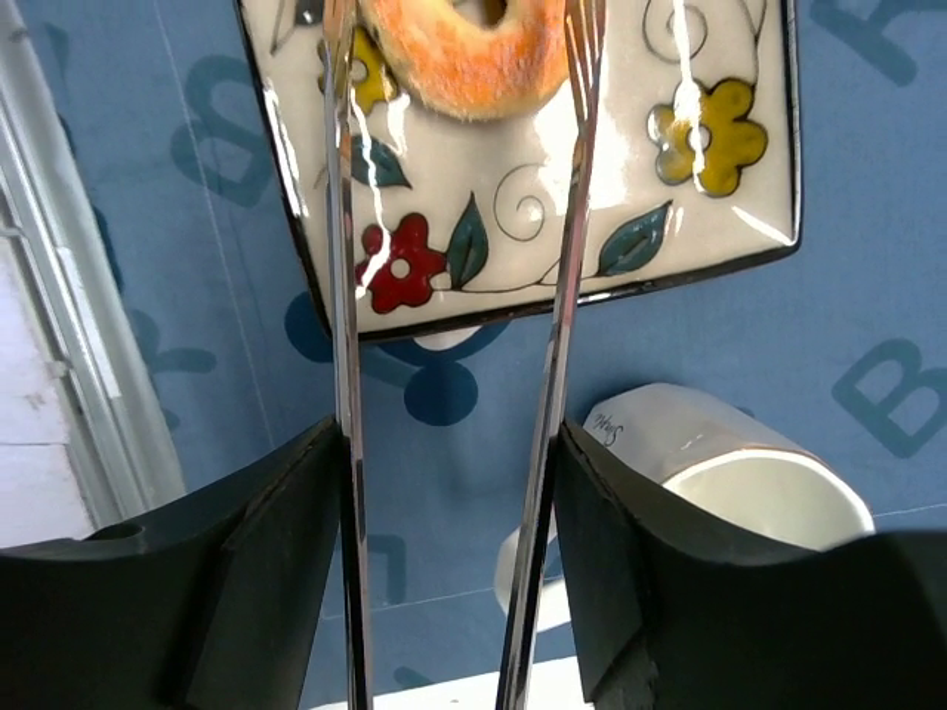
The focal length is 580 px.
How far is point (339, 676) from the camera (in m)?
0.312
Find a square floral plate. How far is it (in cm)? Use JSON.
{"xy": [459, 203], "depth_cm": 24.9}
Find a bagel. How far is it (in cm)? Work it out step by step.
Pixel: (471, 73)
Edges: (386, 60), (567, 60)
Size in pixels = 567 - 386 = 181 px
Physical size: about 6.8 cm
Depth = focal length * physical size / size in pixels = 580 * 6.8 / 181 = 21.8 cm
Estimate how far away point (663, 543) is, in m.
0.069
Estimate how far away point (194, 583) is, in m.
0.068
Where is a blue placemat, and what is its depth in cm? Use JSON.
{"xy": [823, 340], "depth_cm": 27.4}
